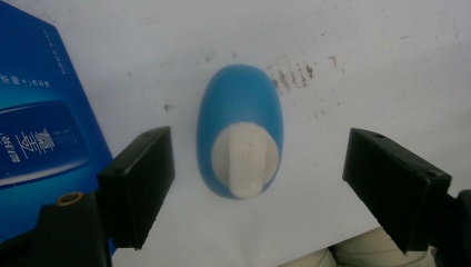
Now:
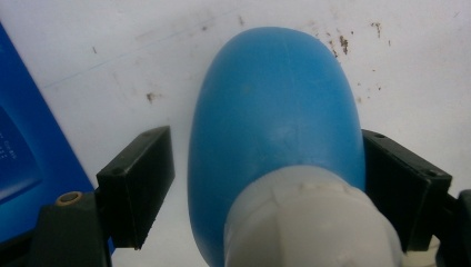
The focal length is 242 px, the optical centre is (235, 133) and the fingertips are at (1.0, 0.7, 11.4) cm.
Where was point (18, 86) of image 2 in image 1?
[77, 97]
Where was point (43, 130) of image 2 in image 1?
[91, 128]
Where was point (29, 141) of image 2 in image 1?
[83, 135]
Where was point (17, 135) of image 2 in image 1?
[77, 129]
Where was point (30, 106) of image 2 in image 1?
[84, 111]
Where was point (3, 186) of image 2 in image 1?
[66, 162]
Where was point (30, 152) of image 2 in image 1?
[84, 142]
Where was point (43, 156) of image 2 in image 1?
[91, 146]
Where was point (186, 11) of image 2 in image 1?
[195, 48]
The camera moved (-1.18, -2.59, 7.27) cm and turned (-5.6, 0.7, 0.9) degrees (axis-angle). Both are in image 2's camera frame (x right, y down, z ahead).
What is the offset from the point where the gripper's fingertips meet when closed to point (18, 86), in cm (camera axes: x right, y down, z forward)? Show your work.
Match in image 1: (77, 97)
Lens distortion: small
Corrected for the turn = (77, 97) rotated by (5.6, -0.7, -0.9) degrees = (69, 75)
Shift in x = 69 − 18 = 51 px
Pixels from centre = 69 − 235 = -166 px
Depth = (focal length × move right − pixels from centre × move ahead) / shift = (242 × (-1.18) − (-166) × 7.27) / 51 = (-285.56 − (-1206.82)) / 51 = 921.26 / 51 = 18.1 cm
Right of the camera ≈ -16.4 cm
Down from the camera ≈ -3.6 cm
Offset = (right, down, depth) − fingertips = (-16.4, -3.6, 18.1) − (1.0, 0.7, 11.4) = (-17.4, -4.3, 6.7) cm
Is that point where the fingertips would close? no
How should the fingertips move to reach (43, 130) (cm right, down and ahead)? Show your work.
Match in image 1: (91, 128)
Lens distortion: small
Corrected for the turn = (91, 128) rotated by (5.6, -0.7, -0.9) degrees = (86, 106)
Shift in x = 86 − 43 = 43 px
Pixels from centre = 86 − 235 = -149 px
Depth = (focal length × move right − pixels from centre × move ahead) / shift = (242 × (-1.18) − (-149) × 7.27) / 43 = (-285.56 − (-1083.23)) / 43 = 797.67 / 43 = 18.6 cm
Right of the camera ≈ -15.0 cm
Down from the camera ≈ -0.2 cm
Offset = (right, down, depth) − fingertips = (-15.0, -0.2, 18.6) − (1.0, 0.7, 11.4) = (-16.0, -0.9, 7.2) cm
Is that point where the fingertips would close? no
